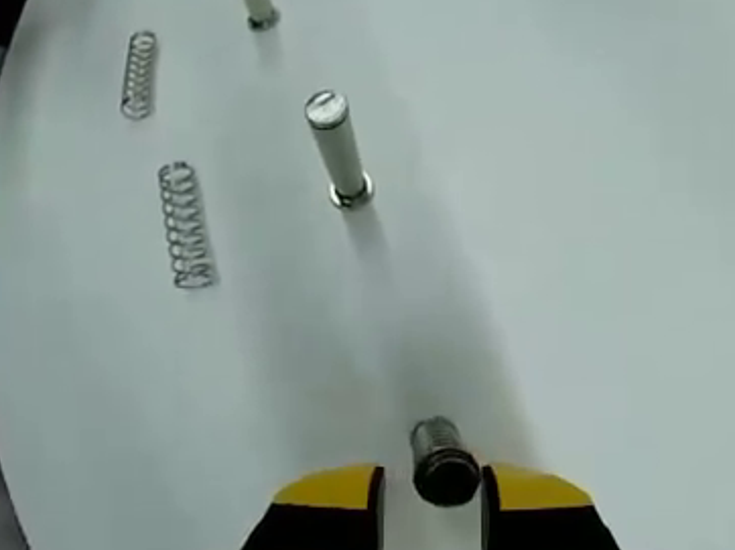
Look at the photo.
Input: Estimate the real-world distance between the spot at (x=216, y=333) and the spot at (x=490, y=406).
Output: 4.1 in
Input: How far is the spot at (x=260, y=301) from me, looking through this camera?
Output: 6.2 in
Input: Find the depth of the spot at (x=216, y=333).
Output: 6.1 in
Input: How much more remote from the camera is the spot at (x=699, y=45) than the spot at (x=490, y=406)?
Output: 1.1 in
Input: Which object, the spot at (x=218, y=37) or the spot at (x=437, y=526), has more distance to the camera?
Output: the spot at (x=218, y=37)
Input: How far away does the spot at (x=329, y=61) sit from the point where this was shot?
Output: 7.0 in
